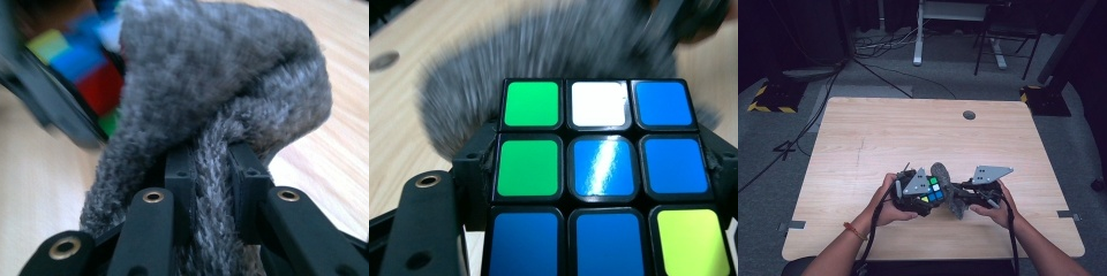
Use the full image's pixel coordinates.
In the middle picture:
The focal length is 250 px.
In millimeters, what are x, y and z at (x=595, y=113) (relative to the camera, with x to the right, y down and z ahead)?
(14, -8, 84)

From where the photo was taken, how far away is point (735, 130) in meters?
0.207

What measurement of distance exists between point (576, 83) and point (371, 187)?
0.250m

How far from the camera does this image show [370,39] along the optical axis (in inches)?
18.06

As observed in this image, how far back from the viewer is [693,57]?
27.4 centimetres

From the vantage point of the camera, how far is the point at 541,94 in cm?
8.8

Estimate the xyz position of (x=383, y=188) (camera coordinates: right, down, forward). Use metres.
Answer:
(-0.159, 0.047, 0.246)

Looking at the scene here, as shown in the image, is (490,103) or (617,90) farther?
(490,103)

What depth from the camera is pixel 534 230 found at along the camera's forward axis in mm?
68

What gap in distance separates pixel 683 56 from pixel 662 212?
26.8cm

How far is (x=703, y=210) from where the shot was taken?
0.216 feet

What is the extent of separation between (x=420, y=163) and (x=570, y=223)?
231 mm

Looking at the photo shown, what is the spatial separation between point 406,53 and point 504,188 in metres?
0.417

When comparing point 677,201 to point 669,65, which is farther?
point 669,65

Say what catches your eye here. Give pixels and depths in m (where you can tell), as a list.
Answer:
- cloth (557,52)
- colour-tiled puzzle cube (597,172): 0.075 m

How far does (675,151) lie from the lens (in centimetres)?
7.6

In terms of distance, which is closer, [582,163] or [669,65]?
[582,163]

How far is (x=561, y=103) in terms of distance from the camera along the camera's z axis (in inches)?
3.41
